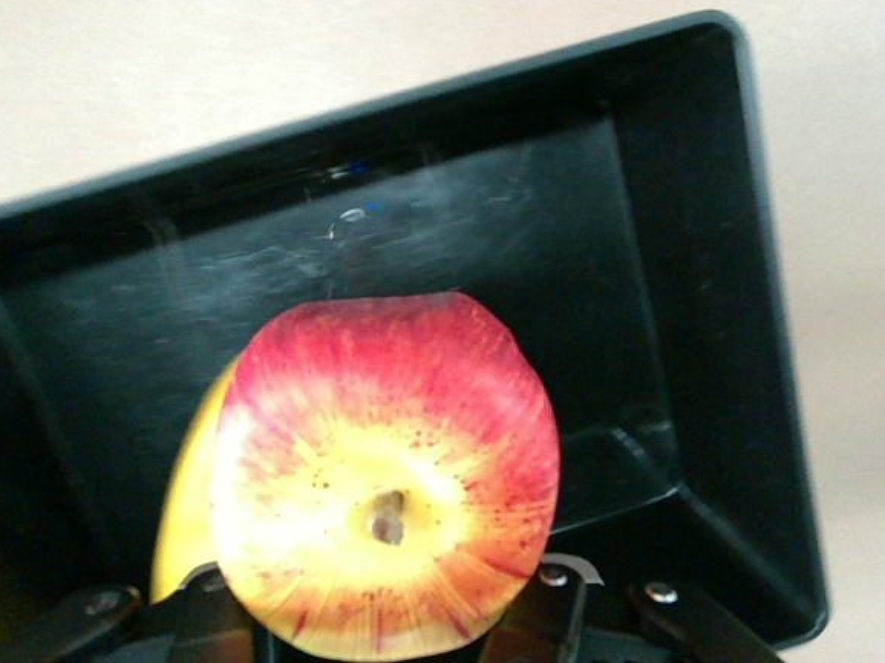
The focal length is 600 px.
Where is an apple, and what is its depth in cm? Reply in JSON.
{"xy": [383, 487], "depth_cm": 9.9}
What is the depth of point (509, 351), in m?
0.106
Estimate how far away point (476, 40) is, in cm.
27.3
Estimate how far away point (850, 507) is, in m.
0.344
